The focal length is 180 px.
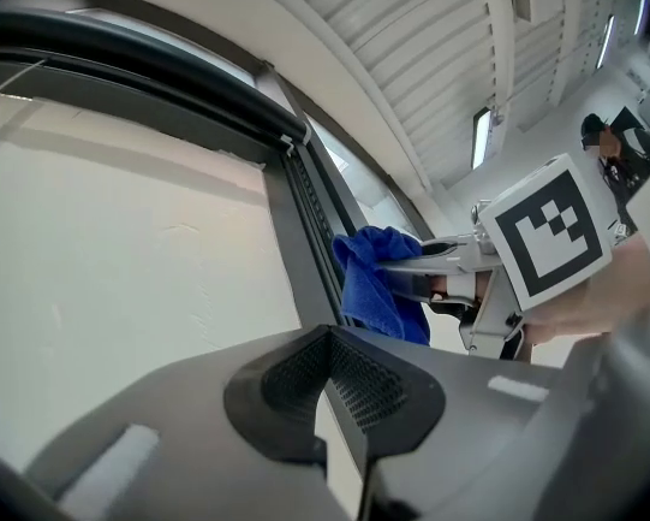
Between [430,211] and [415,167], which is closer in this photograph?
[415,167]

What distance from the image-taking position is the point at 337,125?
111.3 centimetres

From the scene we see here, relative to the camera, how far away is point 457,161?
7.569 ft

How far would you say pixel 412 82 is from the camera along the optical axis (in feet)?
3.45

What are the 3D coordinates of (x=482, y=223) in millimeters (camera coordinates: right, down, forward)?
(85, -18, 79)

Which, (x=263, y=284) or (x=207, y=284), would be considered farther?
(x=263, y=284)

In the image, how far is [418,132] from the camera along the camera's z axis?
5.386 feet

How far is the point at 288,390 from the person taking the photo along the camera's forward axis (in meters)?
0.07

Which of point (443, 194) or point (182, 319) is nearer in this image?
point (182, 319)

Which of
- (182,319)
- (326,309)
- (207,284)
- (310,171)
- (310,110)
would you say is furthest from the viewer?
(310,110)

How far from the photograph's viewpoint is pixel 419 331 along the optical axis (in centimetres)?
14.9

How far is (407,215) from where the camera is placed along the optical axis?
5.679 feet

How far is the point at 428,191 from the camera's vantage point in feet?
8.18

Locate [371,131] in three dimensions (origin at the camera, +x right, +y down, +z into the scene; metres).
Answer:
(0.388, -1.048, 1.249)

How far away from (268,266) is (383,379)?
19.0 cm

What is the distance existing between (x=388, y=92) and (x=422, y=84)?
0.37 m

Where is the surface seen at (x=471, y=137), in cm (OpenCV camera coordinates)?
(213.1, -171.3, 183.0)

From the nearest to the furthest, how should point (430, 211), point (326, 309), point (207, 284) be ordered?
1. point (207, 284)
2. point (326, 309)
3. point (430, 211)

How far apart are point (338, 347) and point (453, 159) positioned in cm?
335.7

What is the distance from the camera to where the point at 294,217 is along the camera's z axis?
0.24 metres

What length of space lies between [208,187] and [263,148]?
113mm

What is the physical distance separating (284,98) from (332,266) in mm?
502

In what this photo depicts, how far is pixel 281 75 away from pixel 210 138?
957mm
